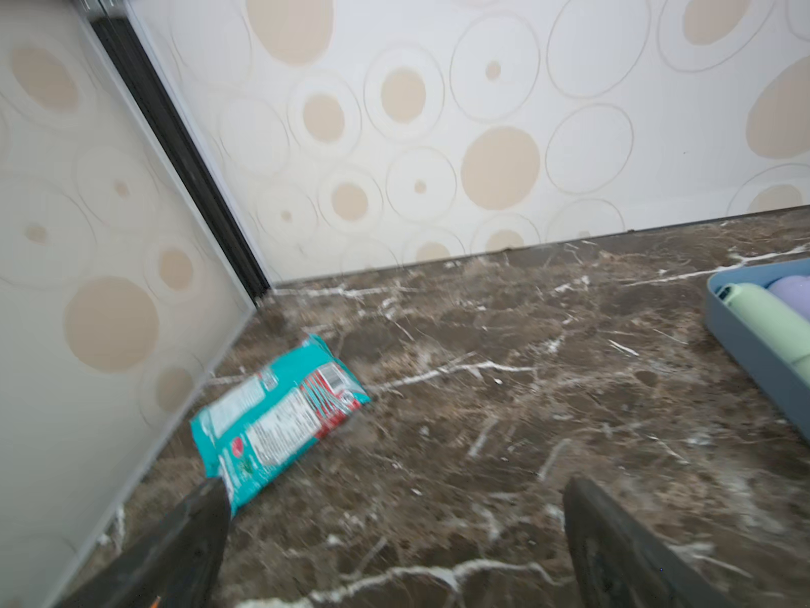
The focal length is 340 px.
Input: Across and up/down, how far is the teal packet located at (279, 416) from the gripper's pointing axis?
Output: The gripper should go 11.3 centimeters left and 14.9 centimeters down.
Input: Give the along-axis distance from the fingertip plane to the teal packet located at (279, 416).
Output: Still 18.2 centimeters.
